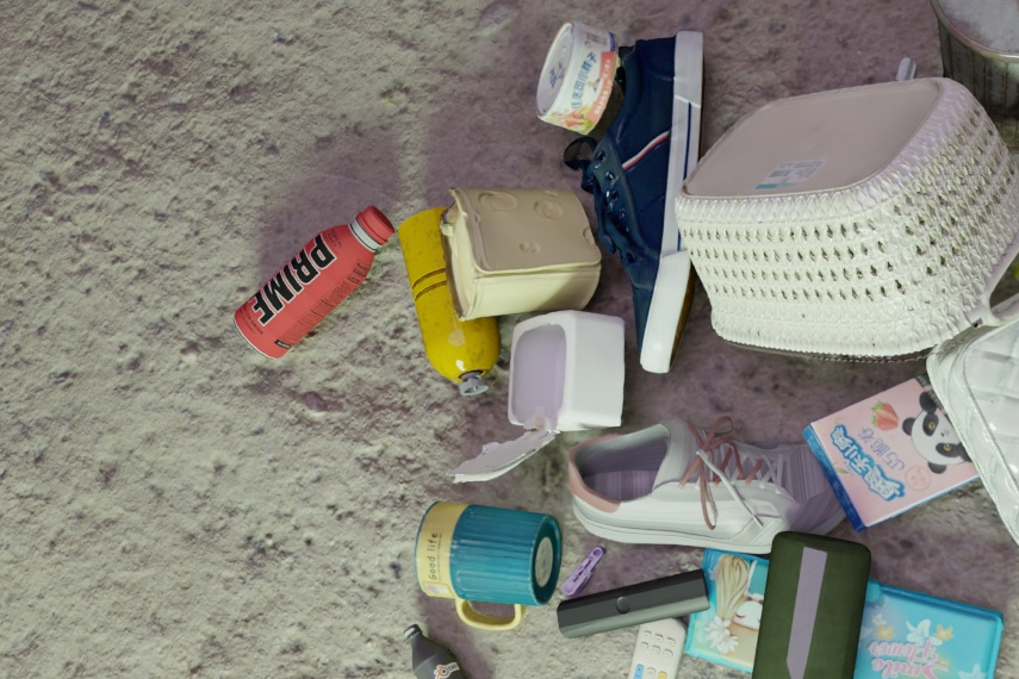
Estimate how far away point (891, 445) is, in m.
0.80
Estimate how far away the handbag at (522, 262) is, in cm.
93.9
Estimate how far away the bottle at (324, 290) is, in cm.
105.3
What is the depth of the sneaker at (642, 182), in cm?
92.4
